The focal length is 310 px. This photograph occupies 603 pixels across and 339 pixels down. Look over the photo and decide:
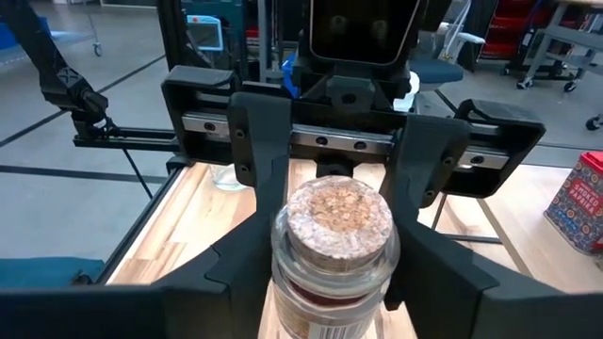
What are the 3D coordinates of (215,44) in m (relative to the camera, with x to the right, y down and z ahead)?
(-0.677, -0.985, 2.344)

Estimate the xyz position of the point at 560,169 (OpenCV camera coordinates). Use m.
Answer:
(0.365, -0.003, 0.429)

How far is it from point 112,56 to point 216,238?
4669 mm

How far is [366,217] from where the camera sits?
0.283 ft

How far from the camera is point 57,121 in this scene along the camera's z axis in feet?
8.308

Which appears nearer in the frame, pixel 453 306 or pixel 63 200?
pixel 453 306

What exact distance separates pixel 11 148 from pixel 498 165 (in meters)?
2.984

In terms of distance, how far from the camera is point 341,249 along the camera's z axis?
79mm

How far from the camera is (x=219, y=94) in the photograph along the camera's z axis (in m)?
0.155

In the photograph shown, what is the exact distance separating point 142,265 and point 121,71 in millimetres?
3933

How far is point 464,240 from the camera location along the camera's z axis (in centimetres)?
51.0

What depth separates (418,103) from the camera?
308.2cm

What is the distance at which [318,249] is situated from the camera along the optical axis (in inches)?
3.08

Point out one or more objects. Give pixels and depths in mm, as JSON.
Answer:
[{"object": "cork", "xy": [340, 218], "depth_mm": 86}]

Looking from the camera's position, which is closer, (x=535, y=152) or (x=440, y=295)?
(x=440, y=295)

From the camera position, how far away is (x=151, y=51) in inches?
172.24

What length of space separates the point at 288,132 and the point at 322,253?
7.0 centimetres

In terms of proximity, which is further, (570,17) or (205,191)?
(570,17)
